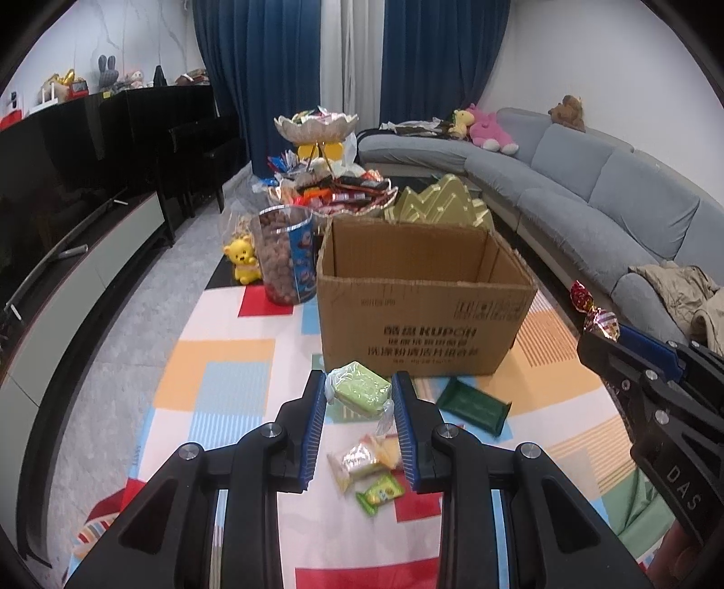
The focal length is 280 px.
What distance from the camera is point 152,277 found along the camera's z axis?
1.223 m

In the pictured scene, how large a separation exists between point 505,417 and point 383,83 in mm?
2742

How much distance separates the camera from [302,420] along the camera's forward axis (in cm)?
8.5

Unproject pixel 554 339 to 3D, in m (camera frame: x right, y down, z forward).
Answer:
(0.343, 0.055, 0.399)

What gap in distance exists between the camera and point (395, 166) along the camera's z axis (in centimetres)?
174.9

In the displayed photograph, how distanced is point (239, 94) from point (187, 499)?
2.862 m

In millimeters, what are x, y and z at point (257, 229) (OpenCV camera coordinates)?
(-147, -113, 374)

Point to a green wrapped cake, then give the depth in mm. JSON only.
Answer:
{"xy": [362, 389], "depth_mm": 115}

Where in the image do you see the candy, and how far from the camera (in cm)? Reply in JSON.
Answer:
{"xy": [594, 312], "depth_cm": 10.9}

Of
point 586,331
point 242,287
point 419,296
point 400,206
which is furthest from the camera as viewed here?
point 242,287

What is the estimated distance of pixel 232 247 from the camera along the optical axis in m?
0.463

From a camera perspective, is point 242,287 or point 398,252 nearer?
point 398,252

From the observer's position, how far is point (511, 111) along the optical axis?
1902mm

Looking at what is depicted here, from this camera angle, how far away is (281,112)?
78.08 inches

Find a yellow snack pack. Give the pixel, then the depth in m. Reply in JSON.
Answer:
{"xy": [364, 458], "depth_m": 0.247}

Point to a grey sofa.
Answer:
[588,194]

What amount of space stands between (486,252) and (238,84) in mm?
2697

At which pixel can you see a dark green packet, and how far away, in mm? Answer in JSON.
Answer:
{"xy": [473, 405], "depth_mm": 307}

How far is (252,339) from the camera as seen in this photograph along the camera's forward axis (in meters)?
0.399

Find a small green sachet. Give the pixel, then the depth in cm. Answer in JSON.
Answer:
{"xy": [380, 491], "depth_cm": 23.4}

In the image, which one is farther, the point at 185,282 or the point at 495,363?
the point at 185,282

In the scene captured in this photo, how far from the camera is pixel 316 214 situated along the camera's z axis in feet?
1.555

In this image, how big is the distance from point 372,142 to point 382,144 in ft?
0.256
